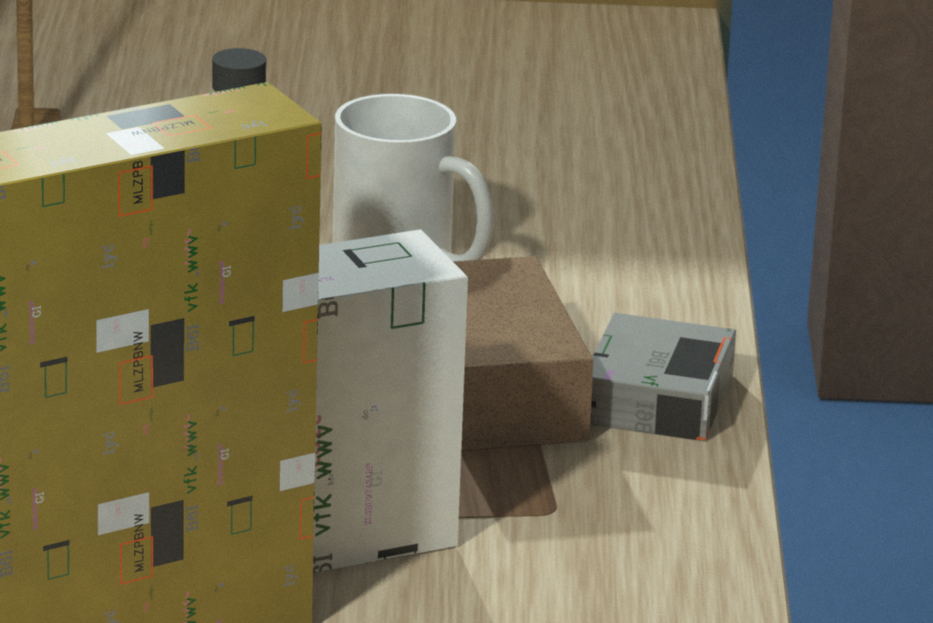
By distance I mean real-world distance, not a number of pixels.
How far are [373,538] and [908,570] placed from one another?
156.2cm

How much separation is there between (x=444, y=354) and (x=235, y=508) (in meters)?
0.16

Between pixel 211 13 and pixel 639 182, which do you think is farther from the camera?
pixel 211 13

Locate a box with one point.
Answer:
[660, 376]

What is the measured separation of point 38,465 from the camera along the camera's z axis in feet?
6.34

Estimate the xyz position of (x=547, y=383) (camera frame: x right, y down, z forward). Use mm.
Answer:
(47, 41, 2240)

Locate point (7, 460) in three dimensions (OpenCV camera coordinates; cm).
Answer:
(-22.7, 7.4, 192.2)

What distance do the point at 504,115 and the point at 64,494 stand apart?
80.9 cm

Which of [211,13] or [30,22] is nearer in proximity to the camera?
[30,22]

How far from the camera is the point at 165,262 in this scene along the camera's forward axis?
75.67 inches

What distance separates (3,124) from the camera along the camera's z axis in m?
2.65

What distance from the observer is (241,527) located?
201.3 cm

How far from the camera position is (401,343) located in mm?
2076

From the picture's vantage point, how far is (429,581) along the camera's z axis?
83.24 inches

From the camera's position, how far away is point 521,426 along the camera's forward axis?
2.25m

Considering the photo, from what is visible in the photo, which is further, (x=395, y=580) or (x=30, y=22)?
(x=30, y=22)

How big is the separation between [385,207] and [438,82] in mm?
366

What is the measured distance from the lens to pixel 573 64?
2.78 meters
